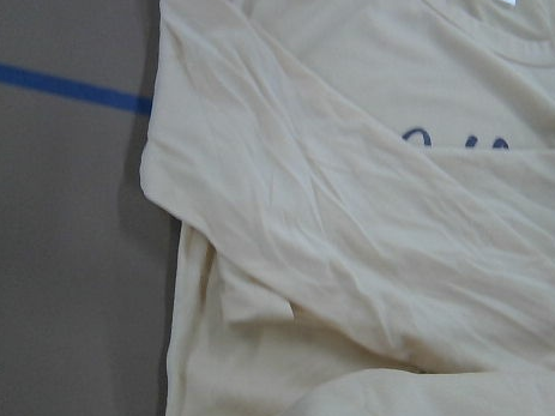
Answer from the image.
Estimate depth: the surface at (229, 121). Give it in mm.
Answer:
307mm
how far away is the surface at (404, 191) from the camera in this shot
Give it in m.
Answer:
0.338m
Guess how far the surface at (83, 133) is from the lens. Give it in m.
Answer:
0.296m
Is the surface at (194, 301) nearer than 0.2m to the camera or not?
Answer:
no
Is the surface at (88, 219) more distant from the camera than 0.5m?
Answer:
no
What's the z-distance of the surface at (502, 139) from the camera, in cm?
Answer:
37.4cm
